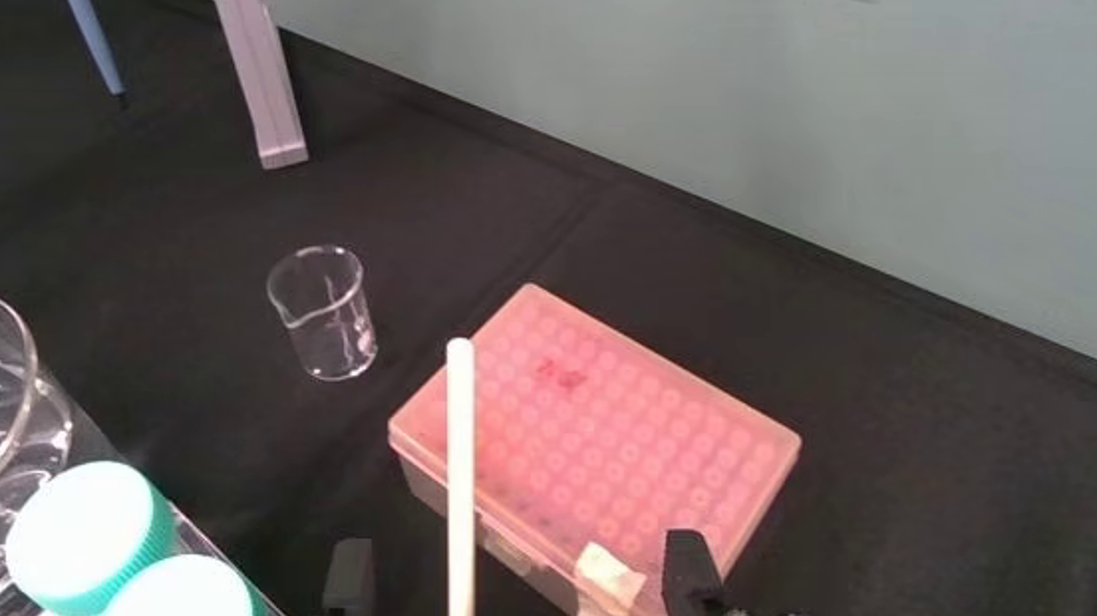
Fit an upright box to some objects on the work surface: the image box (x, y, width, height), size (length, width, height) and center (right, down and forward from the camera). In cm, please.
1. small glass beaker: [266, 246, 112, 136], [3.9, 3.8, 5.1], [-9.6, 0.4, 33.4] cm

